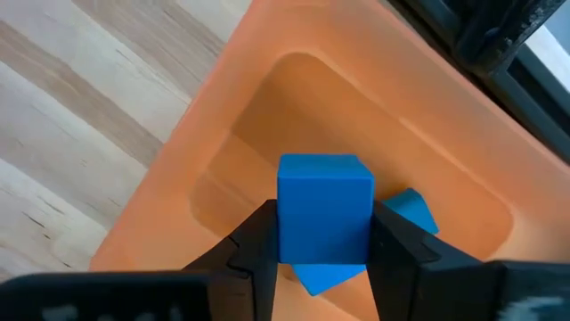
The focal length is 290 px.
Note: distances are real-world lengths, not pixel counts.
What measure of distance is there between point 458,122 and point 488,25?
51 mm

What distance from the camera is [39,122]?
5.76 inches

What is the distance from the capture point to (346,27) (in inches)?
5.52

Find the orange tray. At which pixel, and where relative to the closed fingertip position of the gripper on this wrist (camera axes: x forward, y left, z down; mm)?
(223, 169), offset (46, 47, -14)

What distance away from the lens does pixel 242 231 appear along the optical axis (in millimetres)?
78

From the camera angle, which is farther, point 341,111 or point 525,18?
point 341,111

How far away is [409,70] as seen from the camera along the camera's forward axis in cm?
14.6

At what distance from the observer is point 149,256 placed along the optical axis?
0.166 meters

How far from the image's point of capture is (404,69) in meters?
0.146

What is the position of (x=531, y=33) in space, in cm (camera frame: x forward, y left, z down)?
(11.2, -9.4, -5.0)

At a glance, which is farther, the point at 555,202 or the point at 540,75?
the point at 555,202

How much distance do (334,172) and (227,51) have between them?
8.8 centimetres

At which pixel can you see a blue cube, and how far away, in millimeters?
[326,208], 90 millimeters

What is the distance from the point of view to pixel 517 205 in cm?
16.6

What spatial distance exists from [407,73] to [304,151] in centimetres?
6.6

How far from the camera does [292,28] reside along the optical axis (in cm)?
14.0

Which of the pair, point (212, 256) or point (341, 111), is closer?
point (212, 256)

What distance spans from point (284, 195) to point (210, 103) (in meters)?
0.080

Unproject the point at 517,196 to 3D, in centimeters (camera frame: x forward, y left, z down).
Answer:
(16.4, -13.0, 2.0)
